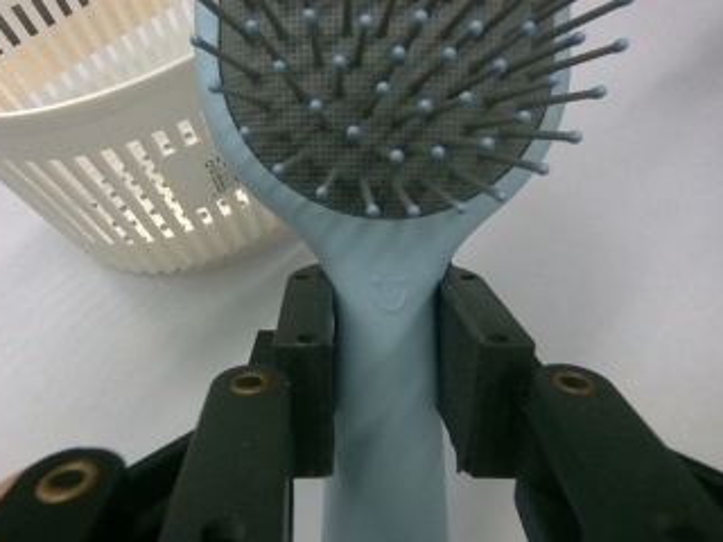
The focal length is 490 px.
**Work out how far point column 678, row 416 is from the camera's viewpoint.**
Estimated at 7.2 inches.

**Estimate how far from the lens point column 633, row 376 is.**
Depth: 7.5 inches.

**Measure point column 633, row 376 to point column 561, row 412, straight line.**
Estimated: 5.9 inches.

